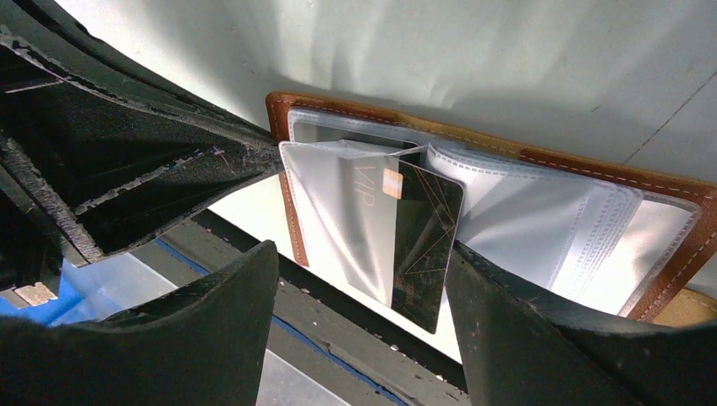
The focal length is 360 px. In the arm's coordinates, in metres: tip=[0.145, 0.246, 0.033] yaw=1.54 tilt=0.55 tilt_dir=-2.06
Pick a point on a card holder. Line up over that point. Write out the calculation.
Card holder: pixel (660, 283)
Going straight down, the gripper lands at: (368, 235)
Gap right in the image ≈ 0.103 m
Gap up in the image ≈ 0.008 m, ignoring height (the point only appears below the landing spot because of the viewpoint)
Image right, in the arm's axes = (cos(yaw), sin(yaw)) = (cos(1.54), sin(1.54)) = (0.031, 1.000)
Image up, in the arm's axes = (-sin(yaw), cos(yaw)) = (-1.000, 0.031)
Move = gap right * image right + gap up * image up = 0.103 * (0.031, 1.000) + 0.008 * (-1.000, 0.031) = (-0.005, 0.103) m
Goal = tip + move = (0.145, 0.246) + (-0.005, 0.103) = (0.140, 0.349) m
Distance to move = sqrt((-0.005)^2 + 0.103^2) = 0.103 m
Lined up to begin with (within 0.02 m)? 0.103 >= 0.02, so no
